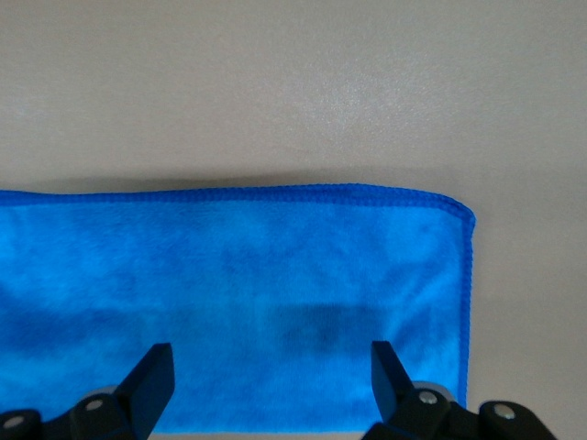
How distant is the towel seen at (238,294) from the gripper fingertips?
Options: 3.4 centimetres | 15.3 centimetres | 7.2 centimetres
3.4 centimetres

